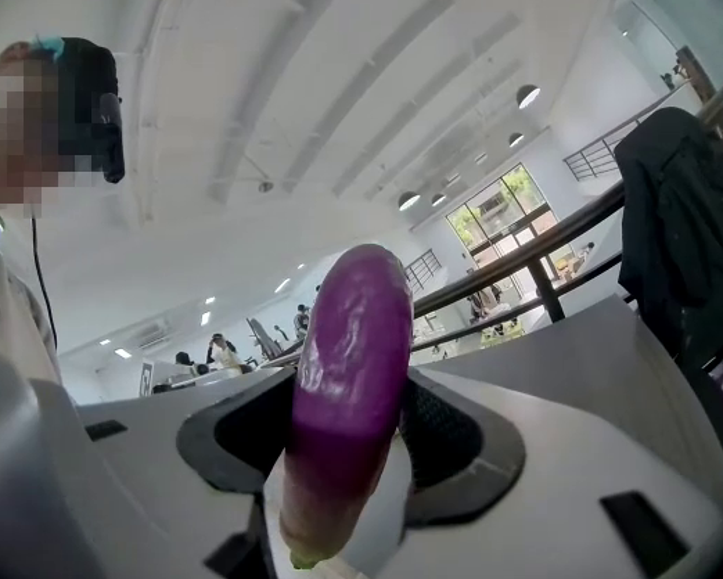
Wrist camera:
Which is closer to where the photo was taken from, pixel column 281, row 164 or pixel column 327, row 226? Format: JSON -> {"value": "pixel column 281, row 164"}
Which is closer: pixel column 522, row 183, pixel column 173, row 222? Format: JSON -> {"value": "pixel column 173, row 222"}
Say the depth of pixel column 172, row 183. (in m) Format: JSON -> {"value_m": 1.87}
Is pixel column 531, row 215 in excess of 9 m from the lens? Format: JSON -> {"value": false}
